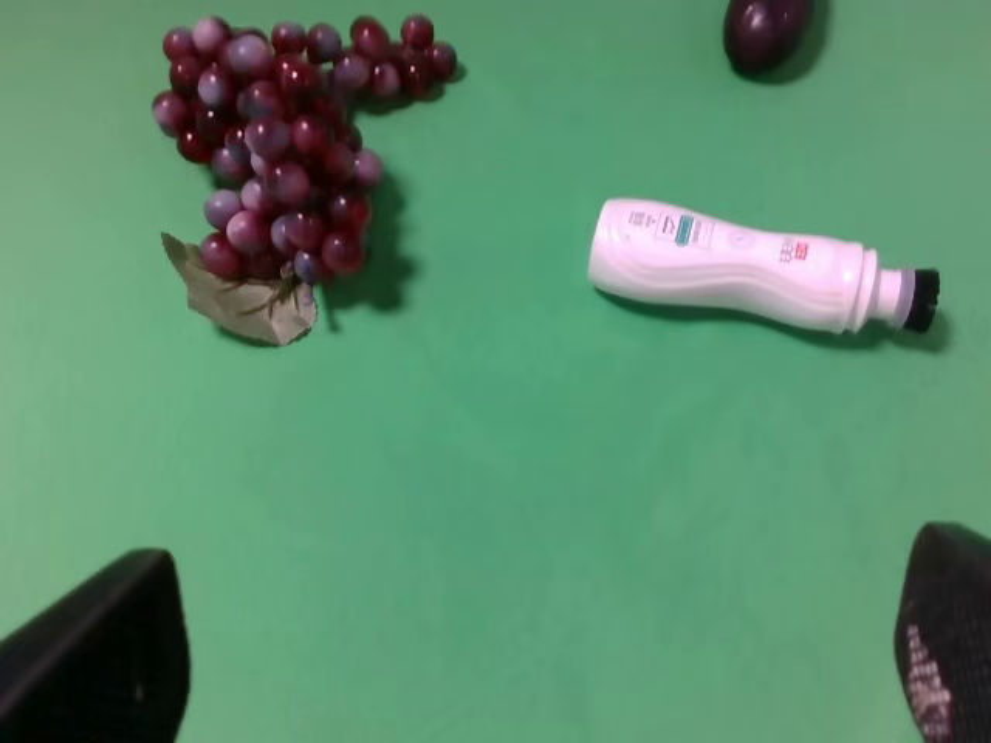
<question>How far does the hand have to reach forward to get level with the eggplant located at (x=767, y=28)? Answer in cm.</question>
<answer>Looks like 34.9 cm.</answer>
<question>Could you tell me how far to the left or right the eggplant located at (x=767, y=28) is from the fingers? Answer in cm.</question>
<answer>Approximately 11.7 cm right.</answer>
